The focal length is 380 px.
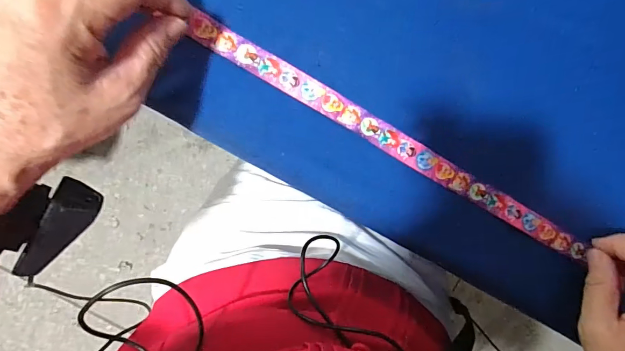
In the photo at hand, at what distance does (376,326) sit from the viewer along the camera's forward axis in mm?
327

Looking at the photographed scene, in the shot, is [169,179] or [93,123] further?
[169,179]

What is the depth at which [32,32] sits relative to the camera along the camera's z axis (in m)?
0.187

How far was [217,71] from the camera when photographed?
0.292 m

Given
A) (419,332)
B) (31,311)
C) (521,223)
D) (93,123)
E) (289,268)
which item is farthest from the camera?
(31,311)

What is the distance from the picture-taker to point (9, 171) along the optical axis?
211 millimetres

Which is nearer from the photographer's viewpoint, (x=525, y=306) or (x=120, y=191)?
(x=525, y=306)

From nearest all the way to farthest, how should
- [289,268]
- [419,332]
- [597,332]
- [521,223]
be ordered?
1. [597,332]
2. [521,223]
3. [419,332]
4. [289,268]

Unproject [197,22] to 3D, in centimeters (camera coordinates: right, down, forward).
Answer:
(-8.2, -11.2, 28.7)

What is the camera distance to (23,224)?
0.242 metres

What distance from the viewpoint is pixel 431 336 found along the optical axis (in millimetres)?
352

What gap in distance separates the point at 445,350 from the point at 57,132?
35.9 centimetres

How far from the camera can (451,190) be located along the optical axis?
30.4 centimetres

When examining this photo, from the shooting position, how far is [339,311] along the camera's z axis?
0.326 m

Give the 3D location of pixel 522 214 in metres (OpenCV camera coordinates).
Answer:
(0.181, 0.033, 0.306)

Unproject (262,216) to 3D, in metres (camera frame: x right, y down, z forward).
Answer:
(-0.059, 0.050, 0.464)

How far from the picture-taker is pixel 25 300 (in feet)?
3.266

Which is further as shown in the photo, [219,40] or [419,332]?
[419,332]

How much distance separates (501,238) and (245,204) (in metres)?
0.292

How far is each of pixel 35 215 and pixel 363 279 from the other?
26.5 centimetres

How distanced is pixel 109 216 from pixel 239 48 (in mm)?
870

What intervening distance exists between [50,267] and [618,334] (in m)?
1.156

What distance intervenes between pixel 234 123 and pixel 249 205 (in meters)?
0.189
